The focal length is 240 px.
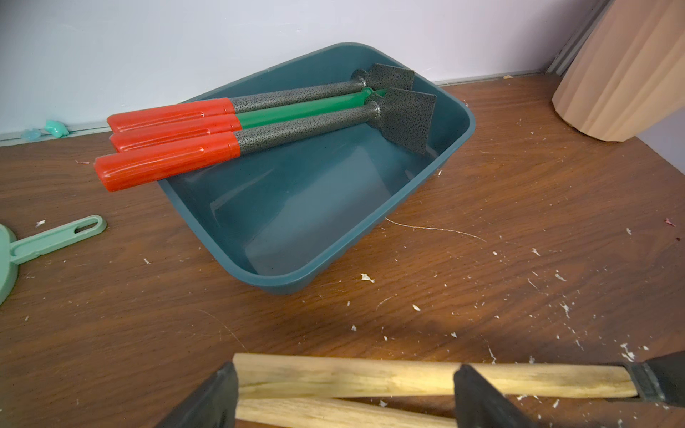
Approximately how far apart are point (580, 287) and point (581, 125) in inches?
12.33

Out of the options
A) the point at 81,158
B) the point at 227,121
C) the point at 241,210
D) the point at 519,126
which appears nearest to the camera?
the point at 227,121

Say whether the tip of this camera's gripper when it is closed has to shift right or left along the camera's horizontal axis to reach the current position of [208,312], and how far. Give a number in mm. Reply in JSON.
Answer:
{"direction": "left", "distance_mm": 131}

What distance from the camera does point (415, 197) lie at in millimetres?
332

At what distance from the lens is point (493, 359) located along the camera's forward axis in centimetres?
23.8

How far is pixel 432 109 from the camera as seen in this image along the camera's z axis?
0.993 feet

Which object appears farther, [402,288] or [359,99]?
[359,99]

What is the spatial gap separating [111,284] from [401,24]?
1.688ft

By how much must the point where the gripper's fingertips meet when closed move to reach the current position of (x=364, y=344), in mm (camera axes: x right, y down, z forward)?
(21, 50, 137)

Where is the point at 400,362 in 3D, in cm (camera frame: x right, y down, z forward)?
(5.1, 10.6, 21.1)

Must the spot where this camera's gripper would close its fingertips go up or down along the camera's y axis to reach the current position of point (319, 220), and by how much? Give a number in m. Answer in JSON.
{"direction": "up", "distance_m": 0.063}

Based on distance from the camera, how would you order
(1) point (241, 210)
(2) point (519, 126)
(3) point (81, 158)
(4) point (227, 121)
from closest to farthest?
(4) point (227, 121) < (1) point (241, 210) < (3) point (81, 158) < (2) point (519, 126)

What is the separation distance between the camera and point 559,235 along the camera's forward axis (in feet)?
1.070

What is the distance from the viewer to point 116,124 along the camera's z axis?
0.206 meters

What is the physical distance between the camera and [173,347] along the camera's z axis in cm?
21.7

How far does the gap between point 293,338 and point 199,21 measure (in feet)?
1.260

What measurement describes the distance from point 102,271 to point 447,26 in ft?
1.947

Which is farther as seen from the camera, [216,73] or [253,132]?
[216,73]

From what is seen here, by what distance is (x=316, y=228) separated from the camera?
287 millimetres

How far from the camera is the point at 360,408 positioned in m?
0.191

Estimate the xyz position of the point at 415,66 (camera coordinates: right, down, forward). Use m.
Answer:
(0.140, -0.299, 0.462)

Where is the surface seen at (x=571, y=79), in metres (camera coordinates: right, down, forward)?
(0.408, -0.258, 0.430)

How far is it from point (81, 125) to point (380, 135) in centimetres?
43.8

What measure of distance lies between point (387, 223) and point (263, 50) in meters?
0.305

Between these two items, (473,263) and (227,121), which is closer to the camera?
(227,121)

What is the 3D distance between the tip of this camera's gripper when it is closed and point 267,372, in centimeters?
12.9

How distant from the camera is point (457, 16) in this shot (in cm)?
41.3
